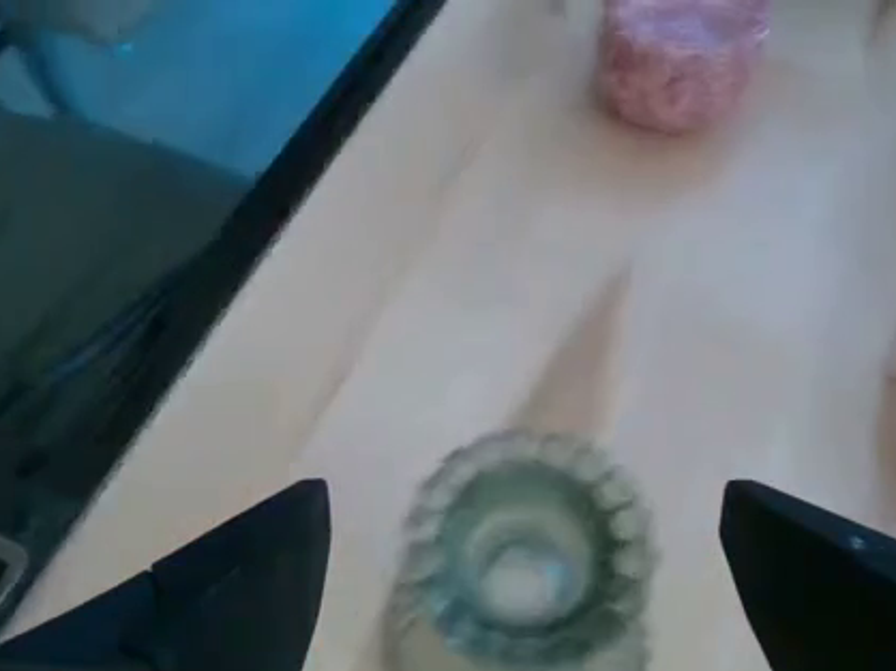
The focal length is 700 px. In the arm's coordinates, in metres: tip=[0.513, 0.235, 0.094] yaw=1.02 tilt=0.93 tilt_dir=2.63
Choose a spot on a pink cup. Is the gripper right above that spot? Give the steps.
Pink cup: at (678, 43)
Spot straight below the gripper: (540, 513)
Gap right in the image ≈ 0.059 m
Gap up in the image ≈ 0.189 m
Image right, in the arm's axes = (cos(yaw), sin(yaw)) = (cos(1.02), sin(1.02)) = (0.523, 0.852)
Image up, in the arm's axes = (-sin(yaw), cos(yaw)) = (-0.852, 0.523)
Move = gap right * image right + gap up * image up = 0.059 * (0.523, 0.852) + 0.189 * (-0.852, 0.523) = (-0.130, 0.149) m
Target = tip + move = (0.513, 0.235) + (-0.130, 0.149) = (0.383, 0.384) m
Distance to move = sqrt((-0.130)^2 + 0.149^2) = 0.198 m
Lined up (within 0.02 m)? 0.198 >= 0.02, so no
